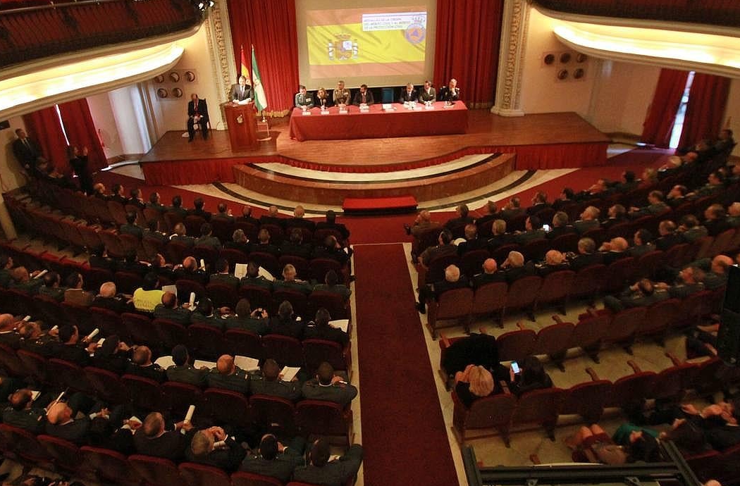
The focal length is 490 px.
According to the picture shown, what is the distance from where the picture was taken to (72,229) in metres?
7.44

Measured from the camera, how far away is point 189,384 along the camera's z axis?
14.0ft

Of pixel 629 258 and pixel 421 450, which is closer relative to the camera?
pixel 421 450

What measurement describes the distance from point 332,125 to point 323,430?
7766mm

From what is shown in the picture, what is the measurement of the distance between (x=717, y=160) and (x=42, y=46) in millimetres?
11016

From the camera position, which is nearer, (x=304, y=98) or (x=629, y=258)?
(x=629, y=258)

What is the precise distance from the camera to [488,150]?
10246 millimetres

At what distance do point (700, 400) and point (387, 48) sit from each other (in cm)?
1008

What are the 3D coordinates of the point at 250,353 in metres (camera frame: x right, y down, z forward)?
(-1.19, 1.09, 4.99)

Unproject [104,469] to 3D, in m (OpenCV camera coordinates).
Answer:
(-2.00, 1.70, 3.82)

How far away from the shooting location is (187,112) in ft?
37.9

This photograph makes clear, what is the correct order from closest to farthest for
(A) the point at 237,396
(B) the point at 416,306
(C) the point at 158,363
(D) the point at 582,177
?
(A) the point at 237,396, (C) the point at 158,363, (B) the point at 416,306, (D) the point at 582,177

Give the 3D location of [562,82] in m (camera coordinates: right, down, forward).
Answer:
(4.70, -3.92, 11.74)

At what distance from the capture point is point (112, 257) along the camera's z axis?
7.40 meters

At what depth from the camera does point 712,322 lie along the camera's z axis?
5311 mm

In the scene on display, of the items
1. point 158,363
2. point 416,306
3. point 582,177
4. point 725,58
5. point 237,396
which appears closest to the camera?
point 237,396

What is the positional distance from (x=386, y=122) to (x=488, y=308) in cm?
630

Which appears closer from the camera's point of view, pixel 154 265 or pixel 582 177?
pixel 154 265

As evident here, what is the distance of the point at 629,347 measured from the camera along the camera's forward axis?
530 cm

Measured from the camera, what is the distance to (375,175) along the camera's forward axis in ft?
31.2

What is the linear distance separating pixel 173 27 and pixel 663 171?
933 centimetres

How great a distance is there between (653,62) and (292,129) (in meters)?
7.26

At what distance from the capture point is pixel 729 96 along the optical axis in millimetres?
9702
